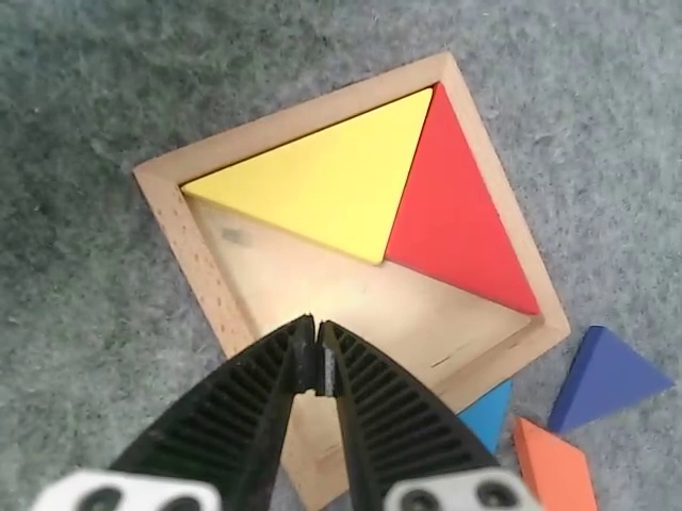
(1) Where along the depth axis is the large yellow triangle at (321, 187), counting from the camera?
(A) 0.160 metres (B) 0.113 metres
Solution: A
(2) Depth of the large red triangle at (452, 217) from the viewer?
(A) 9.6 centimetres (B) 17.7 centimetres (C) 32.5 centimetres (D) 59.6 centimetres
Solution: B
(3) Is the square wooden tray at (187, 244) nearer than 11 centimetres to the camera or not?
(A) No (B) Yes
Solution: A
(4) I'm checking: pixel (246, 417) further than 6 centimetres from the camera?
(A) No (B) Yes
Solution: B
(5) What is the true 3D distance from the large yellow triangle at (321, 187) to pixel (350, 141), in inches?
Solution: 0.8 inches
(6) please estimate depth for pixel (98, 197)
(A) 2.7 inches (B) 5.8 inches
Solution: B
